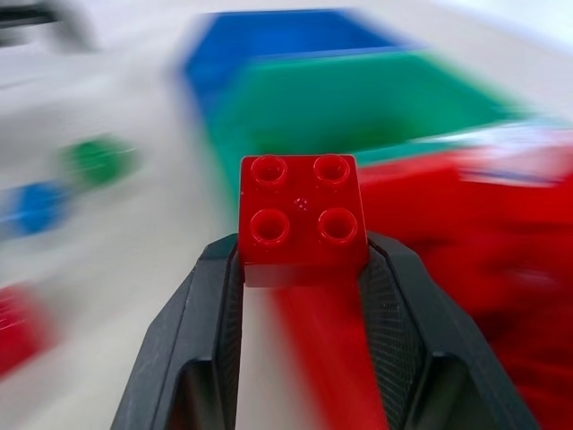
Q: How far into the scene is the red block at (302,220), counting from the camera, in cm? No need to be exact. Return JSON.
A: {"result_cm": 9}
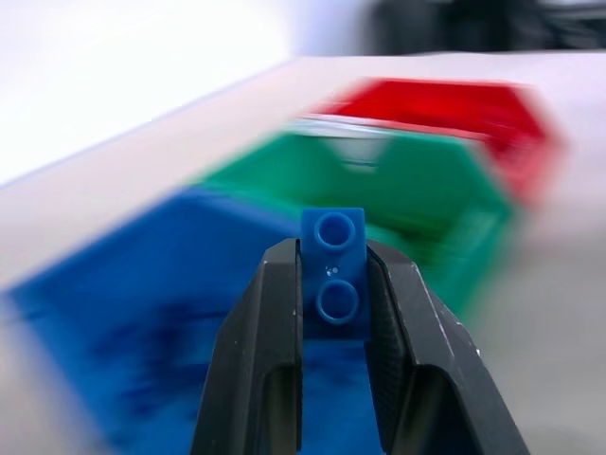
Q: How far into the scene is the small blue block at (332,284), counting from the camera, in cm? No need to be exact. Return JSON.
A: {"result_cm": 8}
